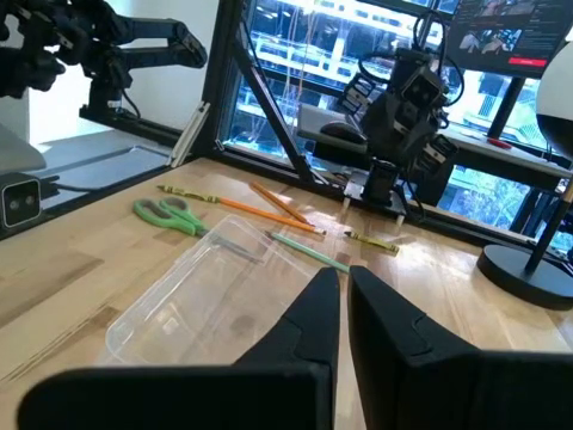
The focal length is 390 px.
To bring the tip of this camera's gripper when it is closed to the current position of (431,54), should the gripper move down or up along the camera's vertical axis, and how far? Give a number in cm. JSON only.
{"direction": "up", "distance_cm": 25.9}

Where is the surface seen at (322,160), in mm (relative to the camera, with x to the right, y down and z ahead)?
(99, -145, 1034)

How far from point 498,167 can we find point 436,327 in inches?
45.31

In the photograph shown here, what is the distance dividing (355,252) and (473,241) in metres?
0.309

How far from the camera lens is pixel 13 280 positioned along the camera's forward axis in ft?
1.101

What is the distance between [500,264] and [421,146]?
0.227 meters

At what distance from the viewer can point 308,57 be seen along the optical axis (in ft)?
11.349

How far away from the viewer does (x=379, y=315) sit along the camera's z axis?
7.2cm

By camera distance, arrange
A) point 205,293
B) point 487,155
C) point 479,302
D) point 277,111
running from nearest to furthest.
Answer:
point 205,293 → point 479,302 → point 277,111 → point 487,155

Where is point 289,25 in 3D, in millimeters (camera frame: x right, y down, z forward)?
(31, -1679, 3431)

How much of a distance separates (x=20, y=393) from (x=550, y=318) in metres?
0.604

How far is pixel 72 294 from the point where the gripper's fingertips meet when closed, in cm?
30.6

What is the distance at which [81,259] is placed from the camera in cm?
38.4

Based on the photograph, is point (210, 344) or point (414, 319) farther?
point (210, 344)

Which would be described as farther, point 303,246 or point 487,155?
point 487,155

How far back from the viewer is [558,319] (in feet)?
1.716

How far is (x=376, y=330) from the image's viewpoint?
0.070 meters

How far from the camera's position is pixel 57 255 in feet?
1.249

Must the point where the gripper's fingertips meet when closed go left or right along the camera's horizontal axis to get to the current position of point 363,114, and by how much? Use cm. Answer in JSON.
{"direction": "right", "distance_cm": 9.8}

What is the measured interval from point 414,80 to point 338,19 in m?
3.107

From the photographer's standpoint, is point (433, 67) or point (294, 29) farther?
point (294, 29)

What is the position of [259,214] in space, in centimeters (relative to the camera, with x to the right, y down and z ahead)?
(-3.9, -0.1, 59.1)

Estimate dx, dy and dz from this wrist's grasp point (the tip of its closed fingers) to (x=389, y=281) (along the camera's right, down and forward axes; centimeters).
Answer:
(12.1, 6.8, 39.5)

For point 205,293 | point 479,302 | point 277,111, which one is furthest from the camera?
point 277,111

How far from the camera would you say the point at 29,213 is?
401 millimetres

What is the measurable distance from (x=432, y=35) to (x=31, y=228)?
2.082ft

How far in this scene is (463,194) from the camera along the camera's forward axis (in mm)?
2954
